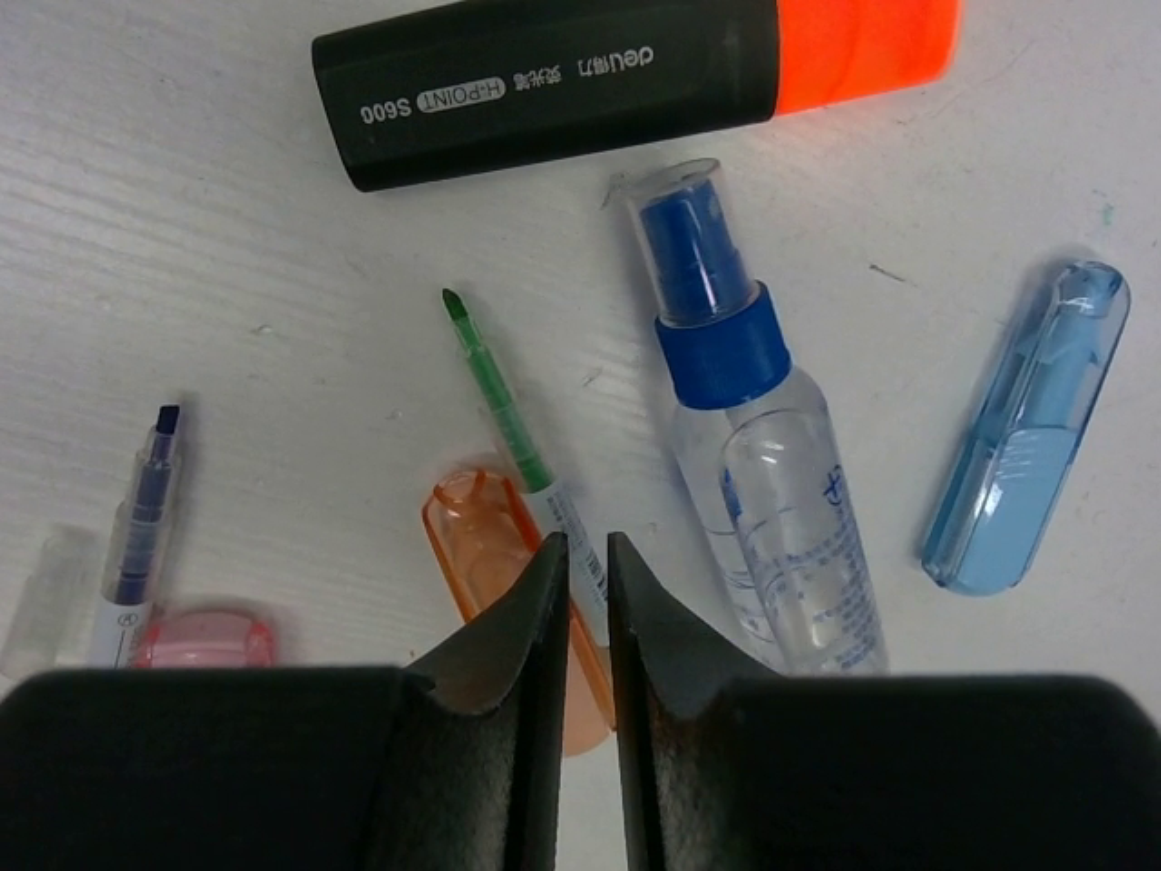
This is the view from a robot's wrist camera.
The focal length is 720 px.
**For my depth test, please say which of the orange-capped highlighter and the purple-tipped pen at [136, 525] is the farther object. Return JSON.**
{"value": "purple-tipped pen"}

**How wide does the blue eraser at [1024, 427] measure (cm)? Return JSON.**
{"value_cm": 2.5}

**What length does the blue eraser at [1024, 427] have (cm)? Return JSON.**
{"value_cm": 8.4}

